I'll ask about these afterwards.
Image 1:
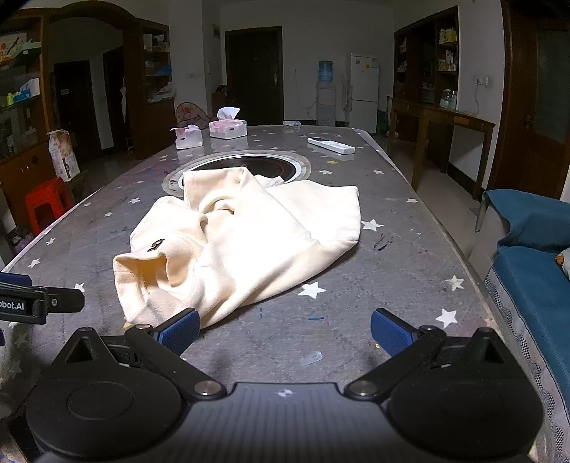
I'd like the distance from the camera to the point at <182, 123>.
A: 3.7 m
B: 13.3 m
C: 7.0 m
A: 3.7 m

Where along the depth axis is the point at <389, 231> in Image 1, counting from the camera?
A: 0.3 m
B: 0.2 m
A: 0.3 m

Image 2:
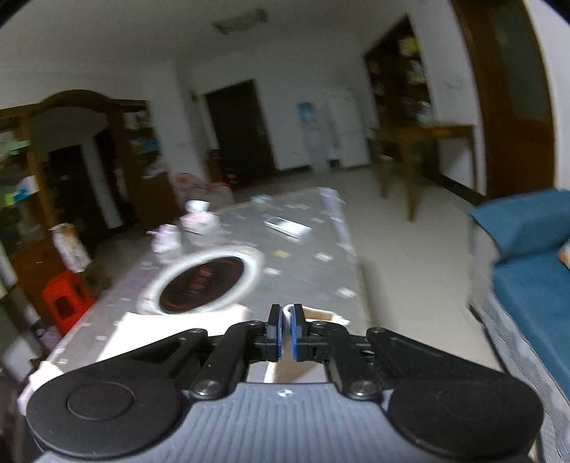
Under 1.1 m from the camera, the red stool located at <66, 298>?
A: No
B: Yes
A: No

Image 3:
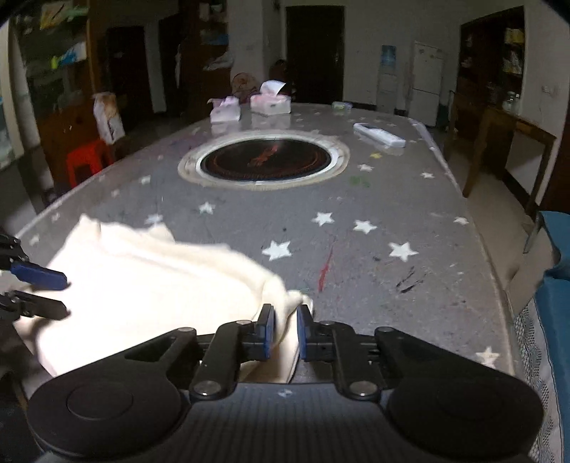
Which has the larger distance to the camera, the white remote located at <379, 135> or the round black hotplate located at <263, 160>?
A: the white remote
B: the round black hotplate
A: the white remote

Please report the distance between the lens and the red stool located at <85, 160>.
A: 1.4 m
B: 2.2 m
A: 1.4 m

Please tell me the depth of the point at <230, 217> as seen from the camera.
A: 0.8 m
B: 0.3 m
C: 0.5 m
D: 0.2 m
B: 0.3 m

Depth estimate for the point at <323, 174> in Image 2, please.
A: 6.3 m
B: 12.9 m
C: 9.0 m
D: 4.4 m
D: 4.4 m

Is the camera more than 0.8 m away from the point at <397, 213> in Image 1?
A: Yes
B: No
B: No

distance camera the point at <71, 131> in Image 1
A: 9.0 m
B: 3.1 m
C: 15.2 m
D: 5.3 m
B: 3.1 m

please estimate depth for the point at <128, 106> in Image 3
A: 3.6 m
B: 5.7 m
A: 3.6 m

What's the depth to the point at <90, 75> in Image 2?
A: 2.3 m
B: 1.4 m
A: 2.3 m

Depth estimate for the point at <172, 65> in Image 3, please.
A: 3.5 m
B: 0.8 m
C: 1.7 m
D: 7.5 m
A: 3.5 m

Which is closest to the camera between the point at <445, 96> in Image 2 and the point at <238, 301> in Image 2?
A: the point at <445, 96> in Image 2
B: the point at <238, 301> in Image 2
B: the point at <238, 301> in Image 2

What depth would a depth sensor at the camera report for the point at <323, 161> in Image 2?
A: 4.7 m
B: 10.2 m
A: 4.7 m

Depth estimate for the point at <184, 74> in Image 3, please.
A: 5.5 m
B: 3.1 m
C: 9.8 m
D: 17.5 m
B: 3.1 m

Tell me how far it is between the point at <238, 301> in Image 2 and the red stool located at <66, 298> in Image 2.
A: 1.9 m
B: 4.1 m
A: 1.9 m

